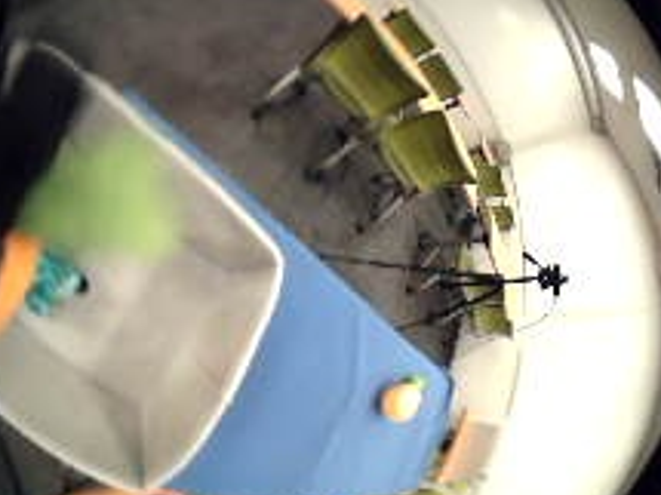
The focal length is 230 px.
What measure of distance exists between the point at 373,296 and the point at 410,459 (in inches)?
40.57

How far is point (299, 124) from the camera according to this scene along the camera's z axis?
1.400 metres

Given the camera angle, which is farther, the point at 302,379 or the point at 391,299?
the point at 391,299

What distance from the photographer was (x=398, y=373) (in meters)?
0.443

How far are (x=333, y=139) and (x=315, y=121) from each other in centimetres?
17.5

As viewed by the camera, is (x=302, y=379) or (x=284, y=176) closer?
(x=302, y=379)

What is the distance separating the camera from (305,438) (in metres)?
0.296

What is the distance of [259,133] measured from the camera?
1205 millimetres

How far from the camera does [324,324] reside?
0.353m

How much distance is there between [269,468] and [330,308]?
0.918 ft

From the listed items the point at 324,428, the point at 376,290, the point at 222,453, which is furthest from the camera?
the point at 376,290

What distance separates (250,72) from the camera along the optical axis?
1276mm

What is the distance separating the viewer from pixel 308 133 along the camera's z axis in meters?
1.422

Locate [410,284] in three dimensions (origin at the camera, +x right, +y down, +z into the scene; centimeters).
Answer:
(59.7, 25.9, 169.9)

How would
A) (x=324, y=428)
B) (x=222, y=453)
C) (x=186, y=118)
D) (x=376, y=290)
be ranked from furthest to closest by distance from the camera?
(x=376, y=290) > (x=186, y=118) > (x=324, y=428) > (x=222, y=453)

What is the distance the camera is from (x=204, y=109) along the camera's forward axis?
1.027m

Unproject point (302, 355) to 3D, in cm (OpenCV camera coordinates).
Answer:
(-3.7, 16.0, 32.1)

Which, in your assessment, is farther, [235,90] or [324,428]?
[235,90]

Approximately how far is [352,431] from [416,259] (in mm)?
1591

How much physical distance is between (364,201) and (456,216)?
1491 mm

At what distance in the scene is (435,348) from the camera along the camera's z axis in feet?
5.933

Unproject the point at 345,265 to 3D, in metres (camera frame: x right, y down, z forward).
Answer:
(0.092, 0.106, 1.373)

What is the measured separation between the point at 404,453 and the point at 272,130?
5.049 feet
